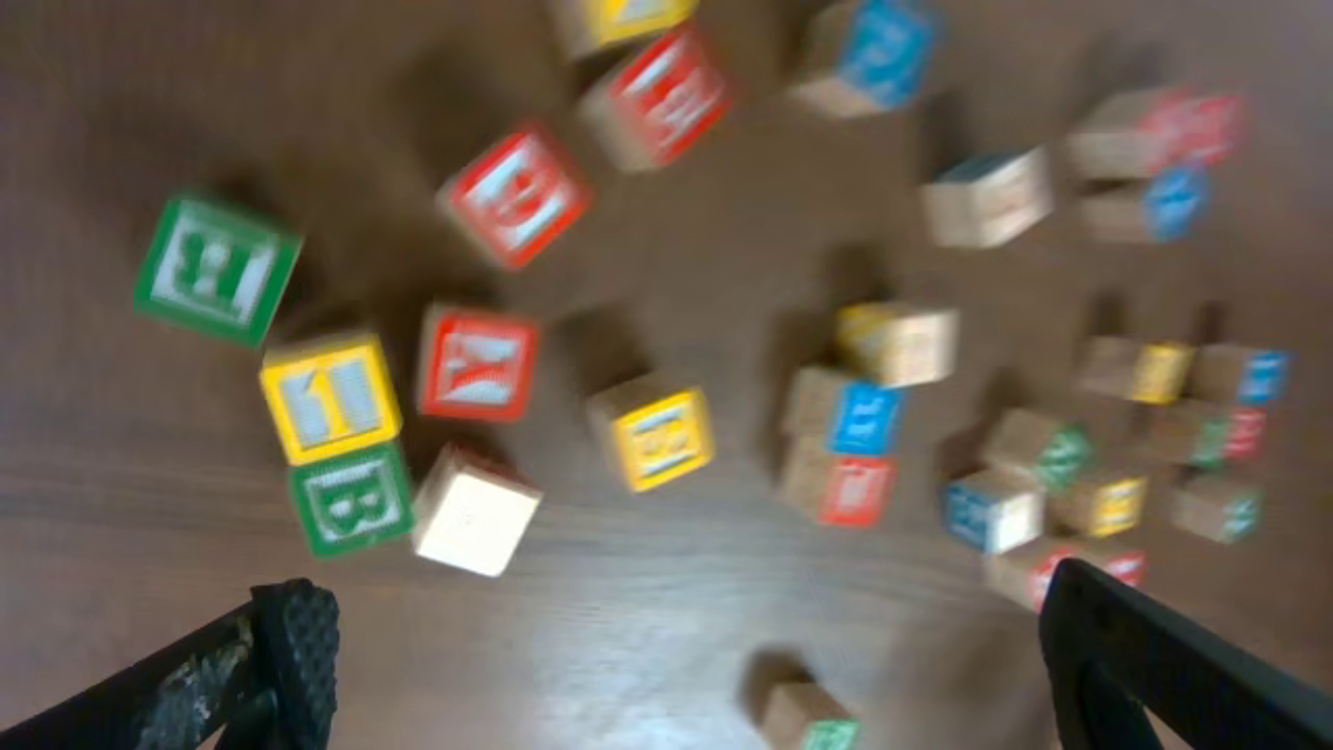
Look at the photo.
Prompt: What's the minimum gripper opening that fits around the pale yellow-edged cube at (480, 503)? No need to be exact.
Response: 4 centimeters.

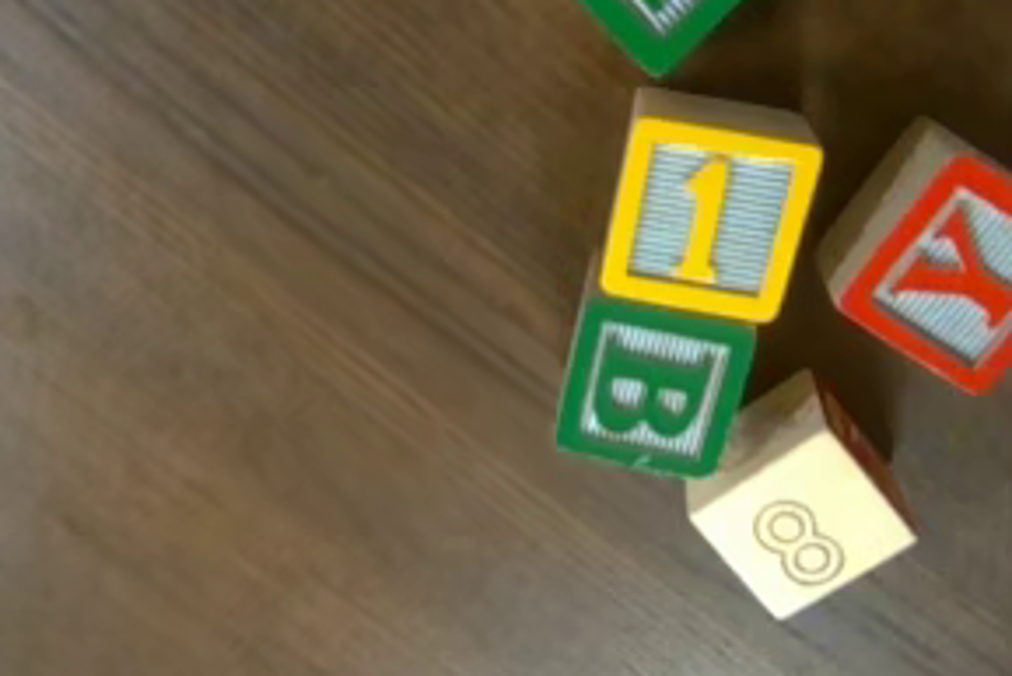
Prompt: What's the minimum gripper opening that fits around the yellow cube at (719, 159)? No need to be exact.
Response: 3 centimeters.

